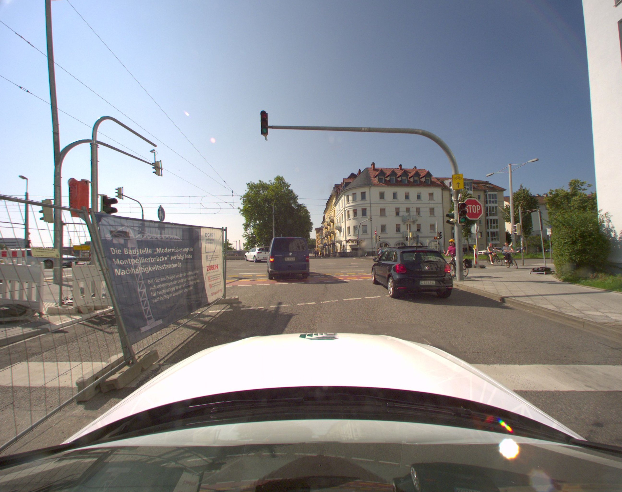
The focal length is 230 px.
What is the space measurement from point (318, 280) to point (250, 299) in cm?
426

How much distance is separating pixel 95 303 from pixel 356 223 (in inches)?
1794

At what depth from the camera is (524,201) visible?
36135mm

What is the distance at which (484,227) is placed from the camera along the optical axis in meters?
51.5

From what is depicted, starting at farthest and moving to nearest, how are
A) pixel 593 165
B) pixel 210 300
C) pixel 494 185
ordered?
pixel 494 185
pixel 593 165
pixel 210 300

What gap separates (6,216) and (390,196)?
5069 centimetres

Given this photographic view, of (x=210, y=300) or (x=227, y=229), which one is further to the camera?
(x=227, y=229)

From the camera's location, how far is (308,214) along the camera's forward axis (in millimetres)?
57065

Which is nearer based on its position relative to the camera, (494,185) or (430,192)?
(430,192)

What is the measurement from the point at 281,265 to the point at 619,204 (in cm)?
1219

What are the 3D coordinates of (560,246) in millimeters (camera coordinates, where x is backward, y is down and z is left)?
(-8988, 67, -9472)

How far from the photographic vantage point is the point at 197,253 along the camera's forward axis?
5032 millimetres

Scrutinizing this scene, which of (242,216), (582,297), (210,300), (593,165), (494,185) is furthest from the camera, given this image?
(494,185)

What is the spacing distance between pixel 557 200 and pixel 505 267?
27.9 feet

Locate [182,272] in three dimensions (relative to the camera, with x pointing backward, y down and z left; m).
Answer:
(-4.30, 0.51, 2.45)

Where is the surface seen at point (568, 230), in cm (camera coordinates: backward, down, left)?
(-854, -50, -928)

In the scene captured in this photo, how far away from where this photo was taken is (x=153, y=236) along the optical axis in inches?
149

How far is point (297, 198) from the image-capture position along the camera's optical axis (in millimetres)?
46193

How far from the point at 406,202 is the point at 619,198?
138ft

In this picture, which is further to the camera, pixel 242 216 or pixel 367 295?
pixel 242 216

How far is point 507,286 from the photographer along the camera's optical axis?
7557 millimetres

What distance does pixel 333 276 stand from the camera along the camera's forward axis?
11.8 m

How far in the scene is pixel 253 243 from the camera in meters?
47.0
